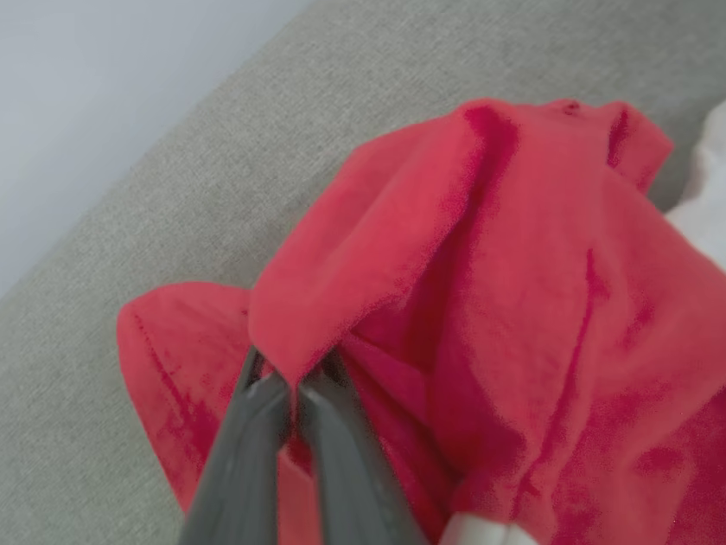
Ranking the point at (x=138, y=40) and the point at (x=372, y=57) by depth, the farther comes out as the point at (x=138, y=40).
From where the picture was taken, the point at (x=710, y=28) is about 20.3 centimetres away.
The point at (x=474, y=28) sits 22.6 centimetres from the camera.
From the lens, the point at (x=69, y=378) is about 21.5 centimetres away.
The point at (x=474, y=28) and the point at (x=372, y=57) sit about 5.4 centimetres from each other.
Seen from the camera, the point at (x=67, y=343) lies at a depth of 22.1 centimetres.
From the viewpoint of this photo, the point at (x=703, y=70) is 19.7 centimetres away.
